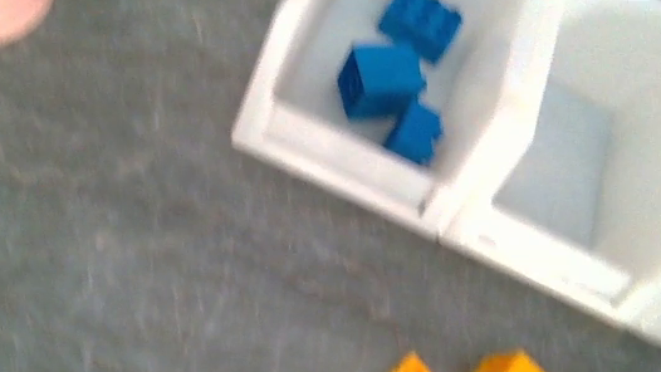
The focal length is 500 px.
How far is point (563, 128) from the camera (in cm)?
34.3
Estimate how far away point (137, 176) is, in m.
0.26
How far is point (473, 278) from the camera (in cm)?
29.2
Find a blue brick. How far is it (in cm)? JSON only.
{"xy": [417, 19], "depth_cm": 31.4}
